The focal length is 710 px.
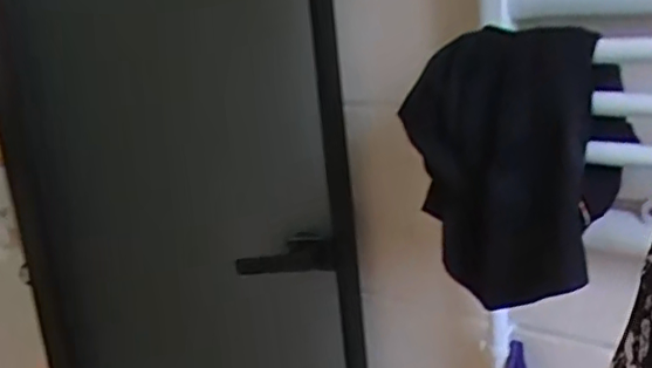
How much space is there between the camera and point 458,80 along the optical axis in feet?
2.19

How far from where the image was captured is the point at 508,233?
0.64m

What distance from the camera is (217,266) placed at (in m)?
1.36

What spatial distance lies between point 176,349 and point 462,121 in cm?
110.6

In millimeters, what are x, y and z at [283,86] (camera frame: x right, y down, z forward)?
(-57, -132, 951)

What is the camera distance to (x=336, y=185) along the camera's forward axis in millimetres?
997

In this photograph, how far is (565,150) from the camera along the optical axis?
62.5 centimetres

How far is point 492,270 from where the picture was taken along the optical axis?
2.200ft

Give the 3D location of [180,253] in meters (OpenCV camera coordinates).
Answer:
(-0.272, 0.131, 1.329)

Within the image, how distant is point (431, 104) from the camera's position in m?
0.69

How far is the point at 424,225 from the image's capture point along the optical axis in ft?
3.36

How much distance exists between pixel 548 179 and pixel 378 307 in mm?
491

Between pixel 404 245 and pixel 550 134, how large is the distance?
1.418ft

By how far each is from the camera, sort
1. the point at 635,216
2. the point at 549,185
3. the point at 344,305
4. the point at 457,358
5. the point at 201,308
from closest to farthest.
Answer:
the point at 549,185, the point at 635,216, the point at 344,305, the point at 457,358, the point at 201,308

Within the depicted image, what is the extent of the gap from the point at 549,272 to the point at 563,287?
0.02 meters

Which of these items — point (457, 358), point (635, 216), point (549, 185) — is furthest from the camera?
point (457, 358)

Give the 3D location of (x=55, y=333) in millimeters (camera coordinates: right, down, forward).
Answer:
(-608, 336, 1604)

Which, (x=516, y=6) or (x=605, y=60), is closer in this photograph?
(x=605, y=60)

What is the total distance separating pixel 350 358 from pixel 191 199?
0.36m

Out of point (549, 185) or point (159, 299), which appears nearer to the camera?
point (549, 185)

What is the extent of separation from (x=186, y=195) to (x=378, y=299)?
0.35 metres

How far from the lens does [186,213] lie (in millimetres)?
1199
